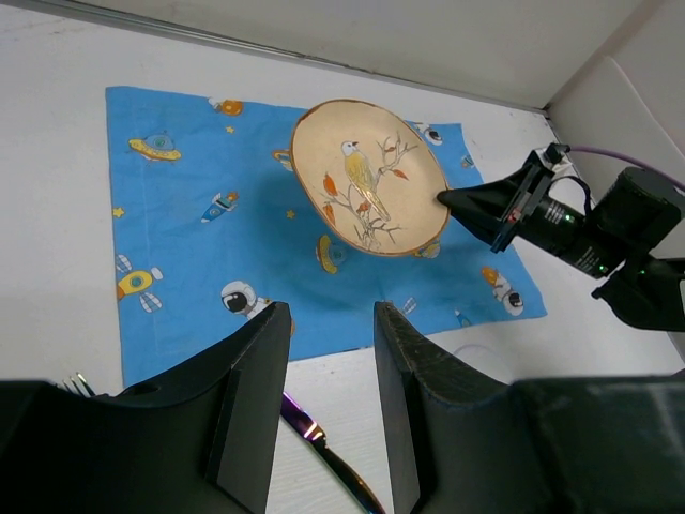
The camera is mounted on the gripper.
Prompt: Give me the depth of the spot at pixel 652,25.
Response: 77.5 cm.

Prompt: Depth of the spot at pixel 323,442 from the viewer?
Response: 39.7 cm.

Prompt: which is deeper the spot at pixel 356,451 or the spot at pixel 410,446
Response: The spot at pixel 356,451.

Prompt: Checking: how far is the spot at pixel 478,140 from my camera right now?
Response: 75.8 cm.

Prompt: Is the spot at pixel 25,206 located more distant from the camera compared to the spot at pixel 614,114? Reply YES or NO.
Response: NO.

